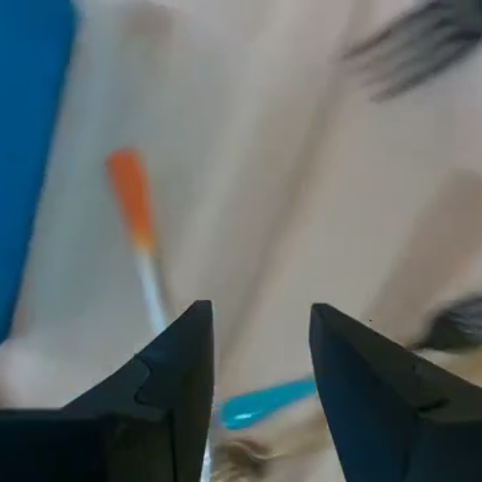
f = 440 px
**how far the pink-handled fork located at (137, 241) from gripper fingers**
roughly 0.147 metres

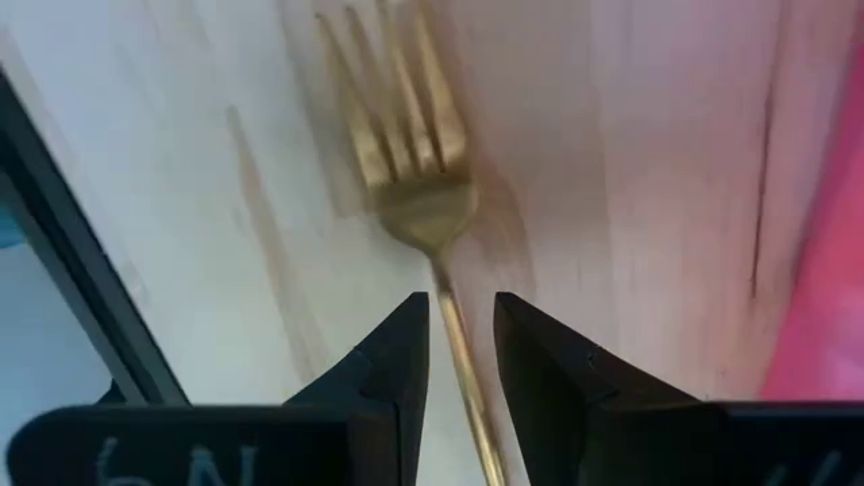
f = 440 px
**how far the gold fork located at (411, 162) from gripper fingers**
roughly 0.042 metres

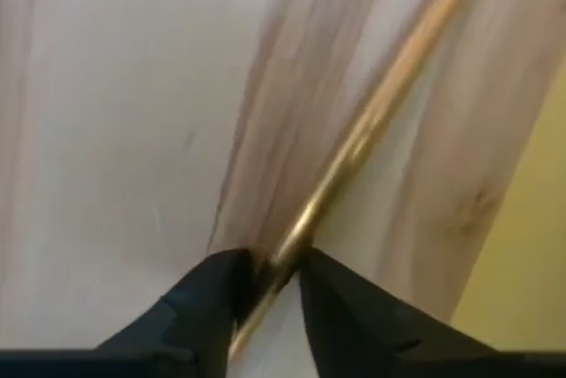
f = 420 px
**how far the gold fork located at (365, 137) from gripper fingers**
roughly 0.041 metres

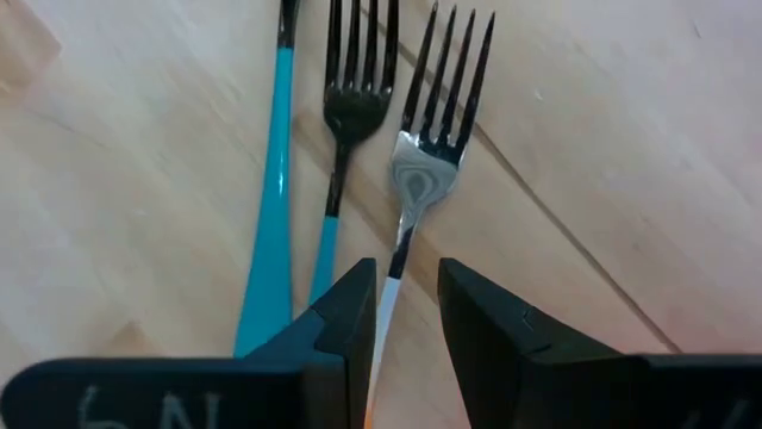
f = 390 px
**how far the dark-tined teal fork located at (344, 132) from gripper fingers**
roughly 0.055 metres

